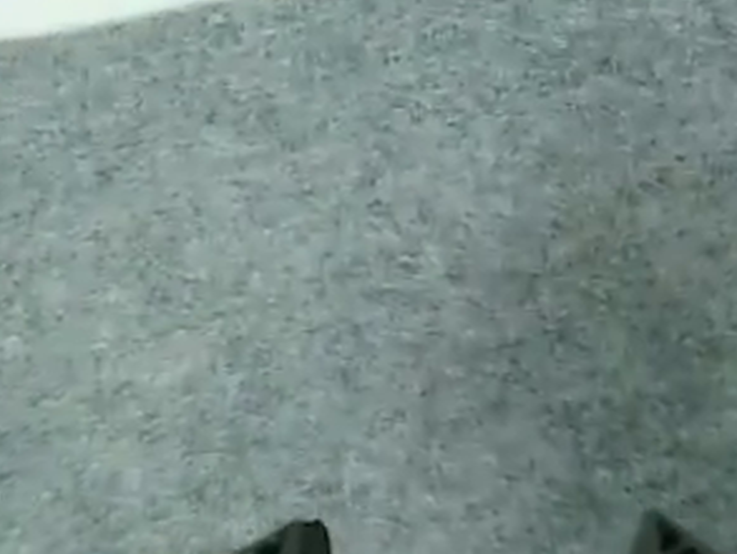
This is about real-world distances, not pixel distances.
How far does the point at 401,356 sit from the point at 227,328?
49mm

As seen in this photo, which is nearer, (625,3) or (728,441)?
(728,441)

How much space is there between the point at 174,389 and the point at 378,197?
7.8 centimetres

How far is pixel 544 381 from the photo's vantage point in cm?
29.9

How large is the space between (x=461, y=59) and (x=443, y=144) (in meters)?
0.028

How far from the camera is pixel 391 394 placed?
301 millimetres

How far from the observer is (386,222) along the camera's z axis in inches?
12.63

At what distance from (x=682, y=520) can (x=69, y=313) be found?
17.5cm

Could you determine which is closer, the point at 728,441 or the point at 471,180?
the point at 728,441

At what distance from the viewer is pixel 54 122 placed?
34.4 cm

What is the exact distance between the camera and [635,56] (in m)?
0.334

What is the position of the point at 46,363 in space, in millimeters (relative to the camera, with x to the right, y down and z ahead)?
(-88, 24, 314)

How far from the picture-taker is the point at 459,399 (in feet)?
0.981

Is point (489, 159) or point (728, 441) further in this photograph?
point (489, 159)

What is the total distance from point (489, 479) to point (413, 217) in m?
0.078

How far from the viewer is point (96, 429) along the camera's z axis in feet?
1.001

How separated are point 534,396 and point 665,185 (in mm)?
72

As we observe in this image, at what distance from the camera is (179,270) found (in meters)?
0.321

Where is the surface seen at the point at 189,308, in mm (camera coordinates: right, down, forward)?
(-50, 9, 316)

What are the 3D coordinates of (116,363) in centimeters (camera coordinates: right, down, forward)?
(-6.9, 2.4, 31.2)

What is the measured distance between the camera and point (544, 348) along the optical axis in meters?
0.302
